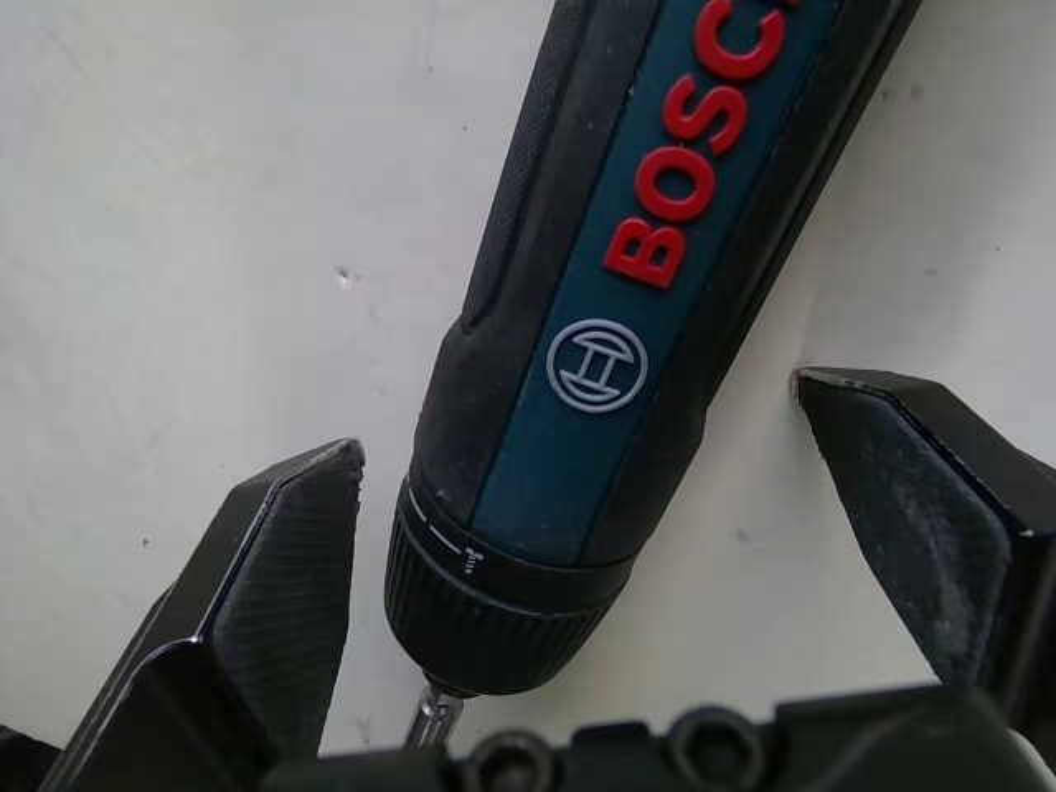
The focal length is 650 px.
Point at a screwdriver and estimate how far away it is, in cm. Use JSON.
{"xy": [683, 131], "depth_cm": 6.9}
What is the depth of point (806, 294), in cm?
10.2
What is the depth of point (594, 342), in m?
0.078
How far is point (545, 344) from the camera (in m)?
0.079
